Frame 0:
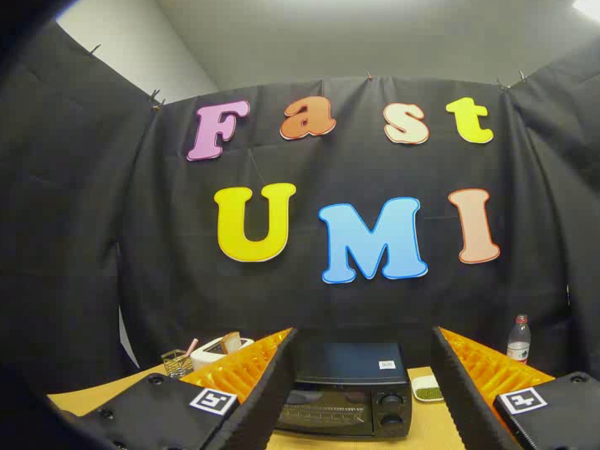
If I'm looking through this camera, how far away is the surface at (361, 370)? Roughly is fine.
Close to 424 millimetres.

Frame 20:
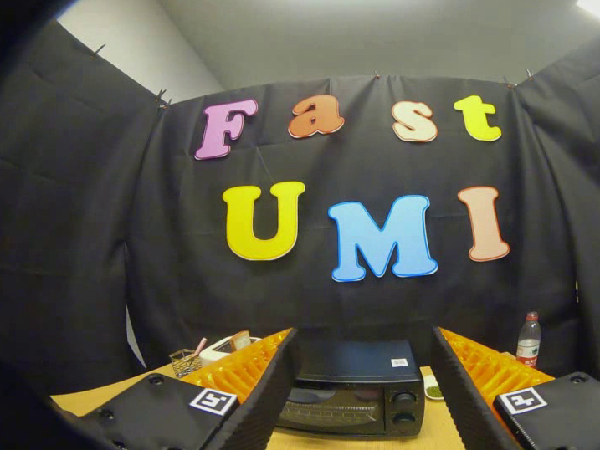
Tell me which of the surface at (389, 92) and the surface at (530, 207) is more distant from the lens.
The surface at (389, 92) lies farther out.

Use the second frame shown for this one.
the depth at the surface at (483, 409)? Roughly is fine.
Its depth is about 50 millimetres.

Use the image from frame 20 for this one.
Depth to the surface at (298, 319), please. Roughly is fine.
843 millimetres from the camera.

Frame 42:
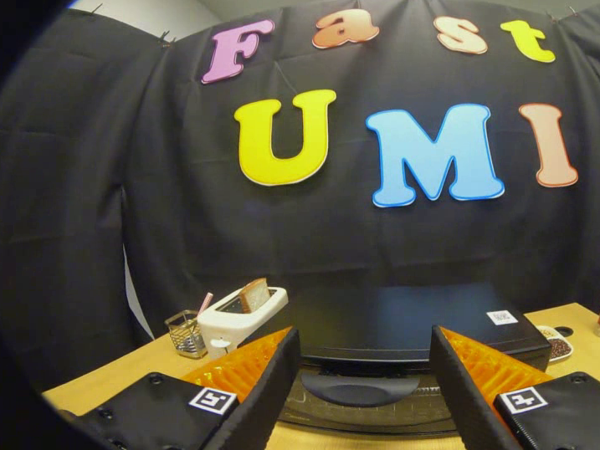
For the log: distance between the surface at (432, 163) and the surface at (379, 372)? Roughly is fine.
Around 578 millimetres.

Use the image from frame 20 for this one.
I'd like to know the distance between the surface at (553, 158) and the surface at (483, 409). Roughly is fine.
Straight line: 1069 millimetres.

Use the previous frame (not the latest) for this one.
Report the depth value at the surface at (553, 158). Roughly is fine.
615 millimetres or so.

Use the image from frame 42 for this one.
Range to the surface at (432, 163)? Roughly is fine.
I'd say 596 millimetres.

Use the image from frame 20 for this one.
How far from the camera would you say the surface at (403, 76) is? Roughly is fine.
I'd say 1002 millimetres.

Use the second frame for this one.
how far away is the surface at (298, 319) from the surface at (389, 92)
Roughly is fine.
1093 millimetres or so.

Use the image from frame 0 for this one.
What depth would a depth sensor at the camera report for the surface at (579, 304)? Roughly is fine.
I'd say 439 millimetres.

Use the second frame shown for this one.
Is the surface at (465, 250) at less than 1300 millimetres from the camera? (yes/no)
yes

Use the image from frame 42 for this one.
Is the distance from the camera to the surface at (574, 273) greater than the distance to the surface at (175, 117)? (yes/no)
no

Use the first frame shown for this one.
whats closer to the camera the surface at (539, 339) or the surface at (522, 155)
The surface at (539, 339) is nearer the lens.

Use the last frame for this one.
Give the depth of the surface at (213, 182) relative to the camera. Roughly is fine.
Approximately 784 millimetres.

